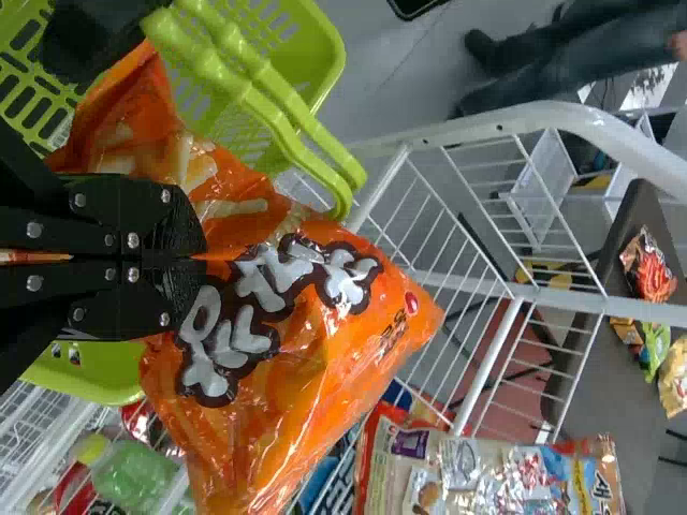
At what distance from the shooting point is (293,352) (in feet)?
0.450

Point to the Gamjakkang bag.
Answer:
[312,323]

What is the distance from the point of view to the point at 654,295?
1.152 meters
